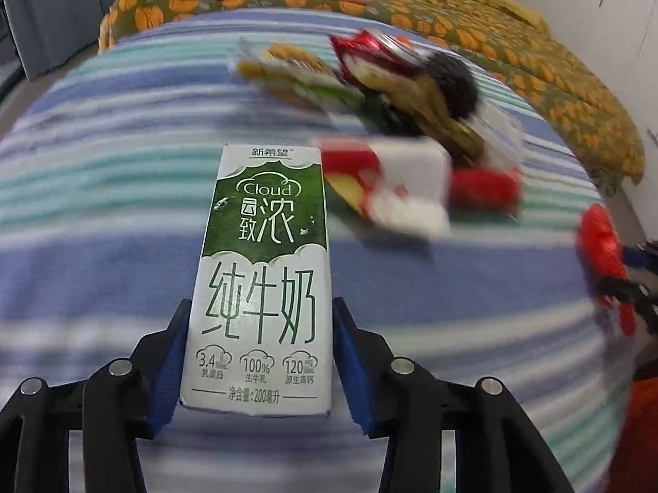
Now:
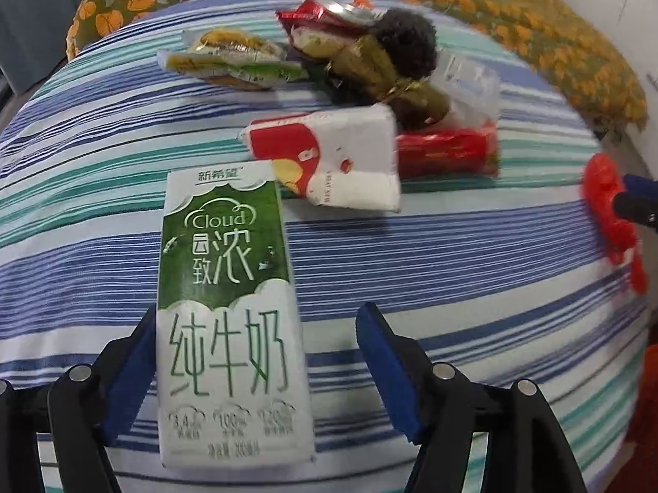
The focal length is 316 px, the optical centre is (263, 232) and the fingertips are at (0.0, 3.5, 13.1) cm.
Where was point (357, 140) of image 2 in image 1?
[415, 171]
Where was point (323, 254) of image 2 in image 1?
[373, 268]
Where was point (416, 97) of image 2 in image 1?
[462, 139]
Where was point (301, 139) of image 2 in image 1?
[367, 162]
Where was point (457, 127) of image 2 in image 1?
[491, 170]
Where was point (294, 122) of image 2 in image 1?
[362, 145]
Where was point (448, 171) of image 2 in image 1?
[480, 208]
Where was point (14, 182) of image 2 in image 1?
[45, 161]
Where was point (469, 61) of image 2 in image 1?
[500, 111]
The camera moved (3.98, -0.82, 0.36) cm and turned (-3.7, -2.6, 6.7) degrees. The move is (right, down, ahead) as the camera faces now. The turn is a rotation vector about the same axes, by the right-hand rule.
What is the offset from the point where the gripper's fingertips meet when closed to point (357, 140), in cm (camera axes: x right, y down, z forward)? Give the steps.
Match in image 1: (415, 171)
Lens distortion: too large to triangulate
Depth ≈ 15.0 cm
Right of the camera ≈ 4.8 cm
Down from the camera ≈ -4.7 cm
Offset = (right, down, depth) − fingertips = (4.8, -4.7, 15.0) − (0.0, 3.5, 13.1) = (4.8, -8.2, 1.9) cm
Between the fingers? no
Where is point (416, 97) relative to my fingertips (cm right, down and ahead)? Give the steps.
Match in image 1: (462, 139)
Lens distortion: too large to triangulate
Depth ≈ 15.6 cm
Right of the camera ≈ 8.9 cm
Down from the camera ≈ -7.9 cm
Offset = (right, down, depth) − fingertips = (8.9, -7.9, 15.6) − (0.0, 3.5, 13.1) = (8.9, -11.4, 2.5) cm
Between the fingers? no
